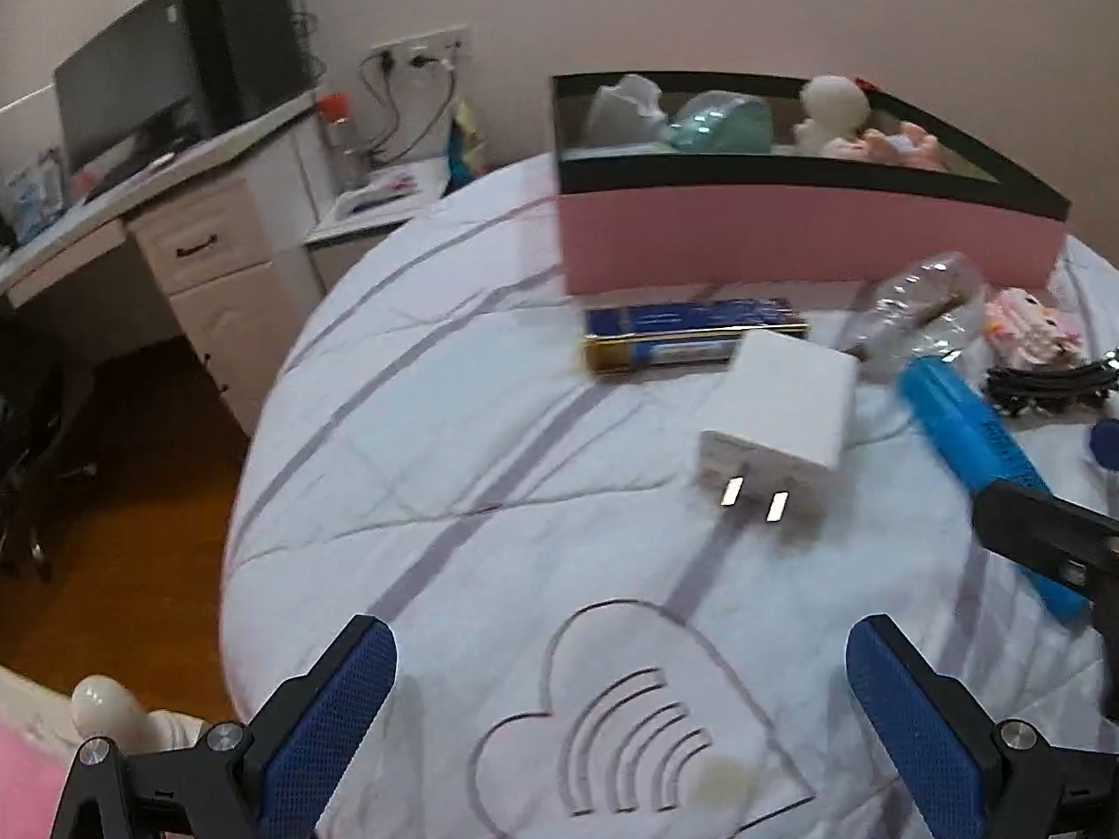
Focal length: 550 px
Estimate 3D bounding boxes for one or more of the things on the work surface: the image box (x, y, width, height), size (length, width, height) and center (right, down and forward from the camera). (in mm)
white power adapter: [699, 329, 159, 193]; [53, 36, 18]; [61, 0, 143] mm

